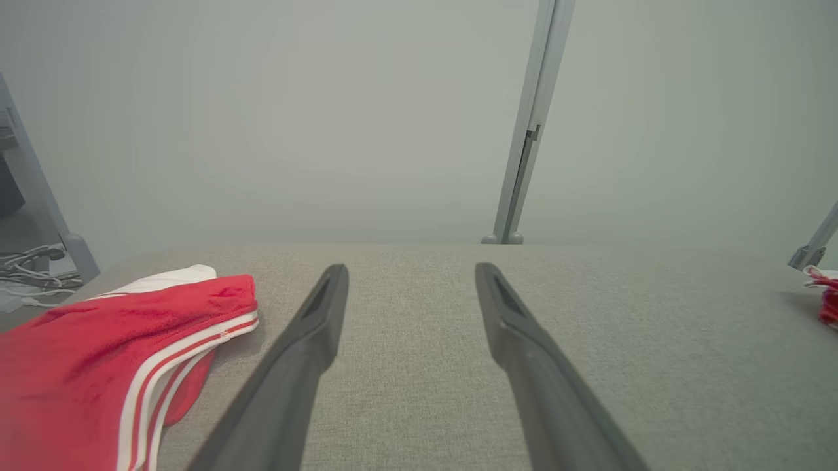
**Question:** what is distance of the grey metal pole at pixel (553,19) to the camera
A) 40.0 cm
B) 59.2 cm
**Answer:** B

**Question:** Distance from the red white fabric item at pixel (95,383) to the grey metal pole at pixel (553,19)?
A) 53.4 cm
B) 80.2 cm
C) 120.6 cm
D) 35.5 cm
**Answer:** B

